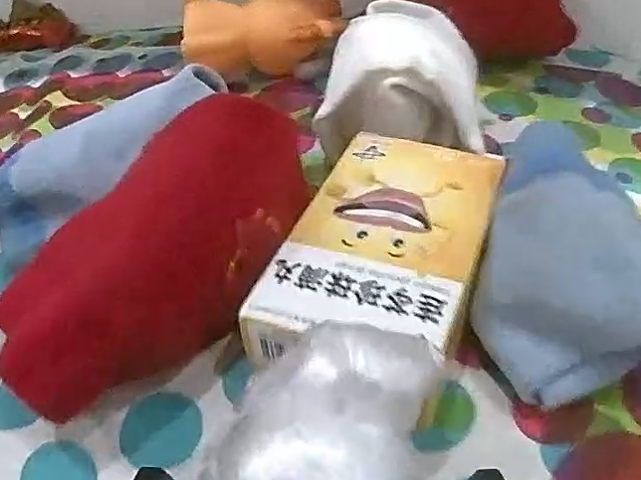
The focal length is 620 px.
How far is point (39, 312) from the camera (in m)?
0.139
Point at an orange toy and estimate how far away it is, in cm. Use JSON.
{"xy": [284, 25], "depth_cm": 25.2}
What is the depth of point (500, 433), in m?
0.154
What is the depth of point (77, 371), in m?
0.138
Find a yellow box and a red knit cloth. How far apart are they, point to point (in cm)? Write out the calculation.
Yellow box: pixel (383, 249), depth ≈ 15.9 cm
Red knit cloth: pixel (146, 276), depth ≈ 14.2 cm
Difference across the image ≈ 5.8 cm
Depth difference = 15.9 - 14.2 = 1.7 cm
Total distance = √(difference across the image² + depth difference²) = √(5.8² + 1.7²) = 6.0 cm
